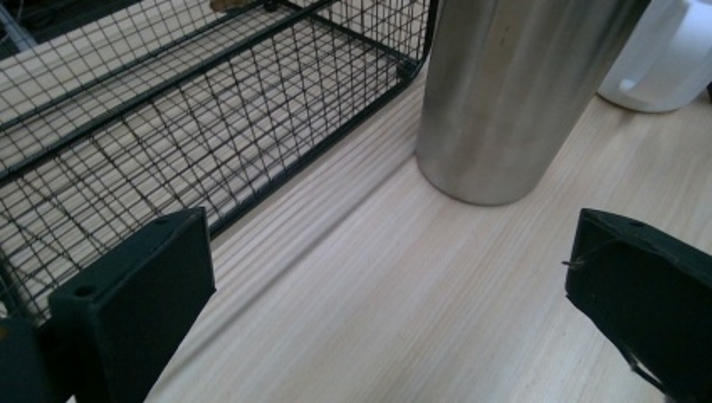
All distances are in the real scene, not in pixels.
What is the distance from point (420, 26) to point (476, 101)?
218 mm

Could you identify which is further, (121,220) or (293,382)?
(121,220)

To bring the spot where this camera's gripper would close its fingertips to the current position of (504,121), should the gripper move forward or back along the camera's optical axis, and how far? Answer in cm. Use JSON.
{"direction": "forward", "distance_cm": 6.5}

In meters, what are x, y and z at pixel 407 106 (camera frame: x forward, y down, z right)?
(0.291, -0.076, 0.041)

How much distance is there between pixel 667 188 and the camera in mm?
240

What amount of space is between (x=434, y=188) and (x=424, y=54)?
0.14 m

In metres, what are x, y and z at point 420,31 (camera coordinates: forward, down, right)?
(0.358, -0.168, 0.063)

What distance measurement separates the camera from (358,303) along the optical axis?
0.20 metres

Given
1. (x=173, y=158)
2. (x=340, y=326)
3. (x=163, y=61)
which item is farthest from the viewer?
(x=163, y=61)

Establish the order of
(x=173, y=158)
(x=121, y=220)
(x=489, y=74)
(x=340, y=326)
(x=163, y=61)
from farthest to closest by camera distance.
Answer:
(x=163, y=61)
(x=173, y=158)
(x=121, y=220)
(x=340, y=326)
(x=489, y=74)

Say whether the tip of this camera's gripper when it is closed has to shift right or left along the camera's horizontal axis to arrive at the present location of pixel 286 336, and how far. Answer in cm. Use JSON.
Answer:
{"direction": "left", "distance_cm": 4.6}

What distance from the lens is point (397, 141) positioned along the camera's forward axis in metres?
0.27

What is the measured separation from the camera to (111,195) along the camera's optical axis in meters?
0.24

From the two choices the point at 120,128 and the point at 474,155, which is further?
the point at 120,128

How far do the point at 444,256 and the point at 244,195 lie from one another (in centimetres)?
13.4

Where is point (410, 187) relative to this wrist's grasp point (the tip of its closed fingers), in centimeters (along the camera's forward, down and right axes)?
(13.1, -1.7, 2.7)

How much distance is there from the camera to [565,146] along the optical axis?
0.863 feet

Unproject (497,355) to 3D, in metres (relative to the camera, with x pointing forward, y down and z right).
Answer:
(0.182, 0.077, 0.071)

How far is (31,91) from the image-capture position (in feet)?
1.03

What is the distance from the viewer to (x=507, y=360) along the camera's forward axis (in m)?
0.18

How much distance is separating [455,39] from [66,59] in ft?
1.20

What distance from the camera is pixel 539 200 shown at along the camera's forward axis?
0.23 metres

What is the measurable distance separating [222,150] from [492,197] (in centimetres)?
18.9

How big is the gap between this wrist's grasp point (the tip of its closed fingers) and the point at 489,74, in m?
0.10

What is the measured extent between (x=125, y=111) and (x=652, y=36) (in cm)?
29.8

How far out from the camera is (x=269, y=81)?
1.017ft
